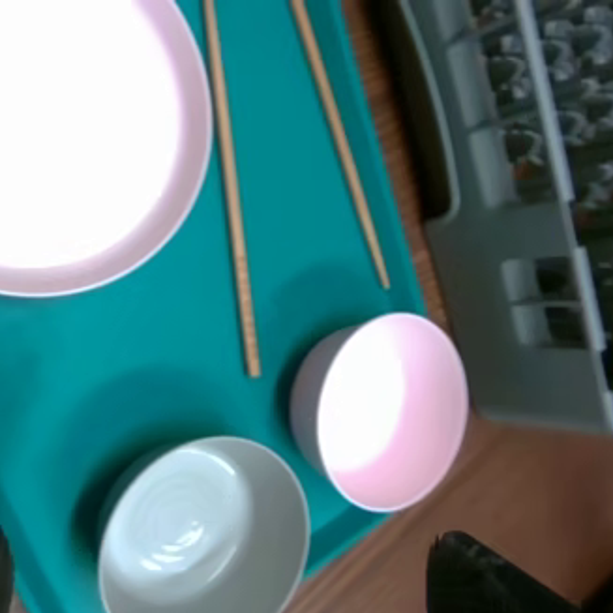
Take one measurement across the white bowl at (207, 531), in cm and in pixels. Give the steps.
Physical span ≈ 11.2 cm
Opposite edges: (102, 551), (306, 551)
Span in the image = 306 - 102 = 204 px
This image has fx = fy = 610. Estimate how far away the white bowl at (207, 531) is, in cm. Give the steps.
Distance = focal length · physical span / span in the image = 610 · 11.2 / 204 = 33.5 cm
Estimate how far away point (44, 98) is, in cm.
30.6
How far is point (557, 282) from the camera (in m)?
0.377
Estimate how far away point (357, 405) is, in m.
0.400
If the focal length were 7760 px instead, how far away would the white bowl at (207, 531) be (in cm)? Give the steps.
Distance = focal length · physical span / span in the image = 7760 · 11.2 / 204 = 426.0 cm
